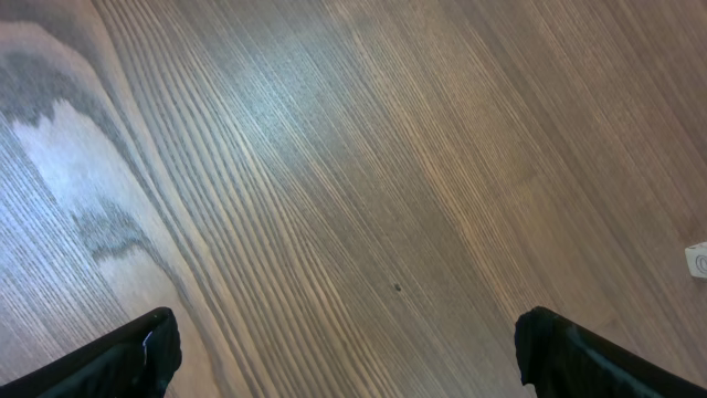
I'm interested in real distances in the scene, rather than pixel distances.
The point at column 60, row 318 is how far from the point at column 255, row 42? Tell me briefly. About 27.2cm, straight-line.
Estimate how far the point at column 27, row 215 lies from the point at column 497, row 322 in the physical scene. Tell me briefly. approx 40.2cm
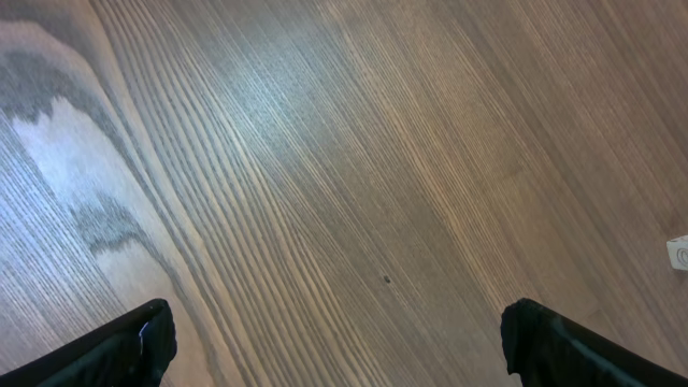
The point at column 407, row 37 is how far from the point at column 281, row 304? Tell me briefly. About 27.7cm, straight-line.
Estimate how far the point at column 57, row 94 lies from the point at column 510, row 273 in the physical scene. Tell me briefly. approx 43.1cm
